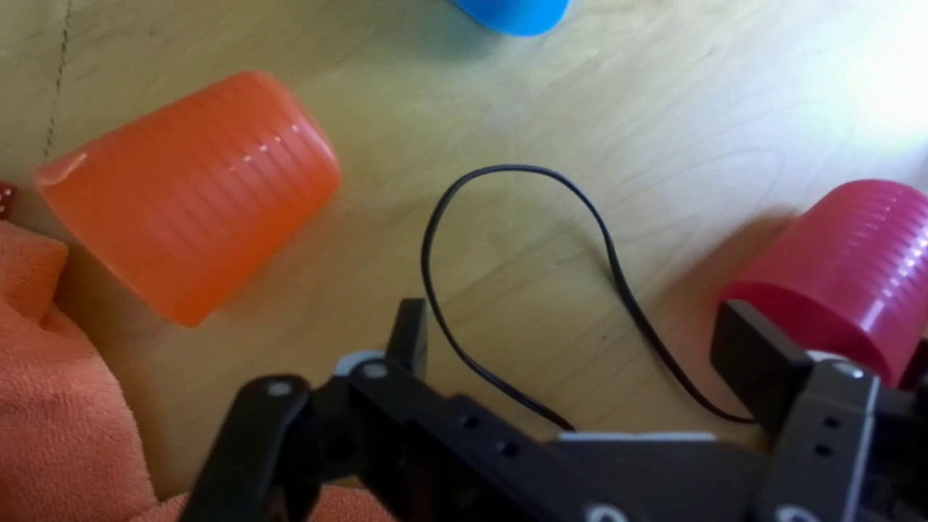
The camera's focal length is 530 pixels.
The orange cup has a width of 8.6 centimetres.
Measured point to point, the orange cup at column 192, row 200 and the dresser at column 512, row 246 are 14.2 centimetres apart.
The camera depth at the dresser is 26.2 centimetres.
